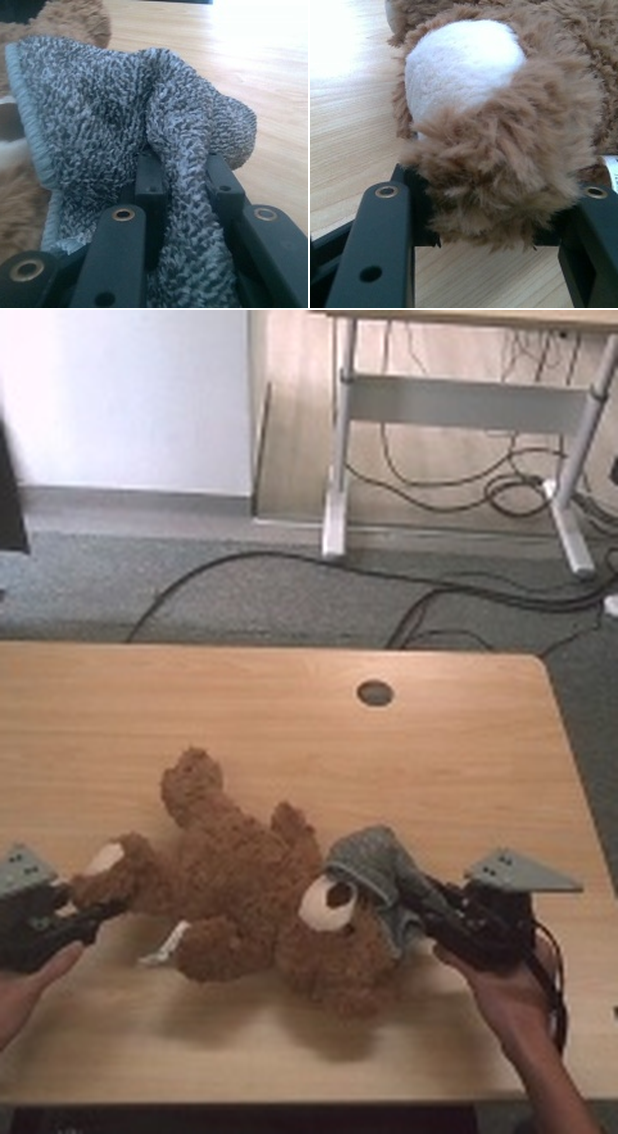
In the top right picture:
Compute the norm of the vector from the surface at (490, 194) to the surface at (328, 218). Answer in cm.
Approx. 12.6 cm
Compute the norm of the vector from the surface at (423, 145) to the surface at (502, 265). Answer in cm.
Approx. 11.6 cm
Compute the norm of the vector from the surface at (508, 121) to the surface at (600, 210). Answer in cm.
Approx. 3.2 cm
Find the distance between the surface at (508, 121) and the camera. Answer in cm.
Approx. 7.1 cm
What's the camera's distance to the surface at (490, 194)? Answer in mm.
Approx. 72 mm
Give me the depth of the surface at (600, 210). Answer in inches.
Approx. 2.7 in
